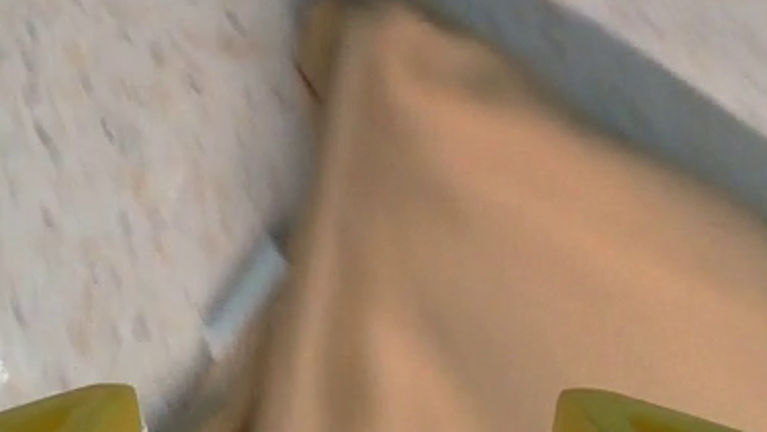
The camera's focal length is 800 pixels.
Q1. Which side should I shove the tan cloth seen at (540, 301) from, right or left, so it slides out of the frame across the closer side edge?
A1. Left.

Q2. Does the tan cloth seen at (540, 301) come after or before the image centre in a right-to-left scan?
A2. Before.

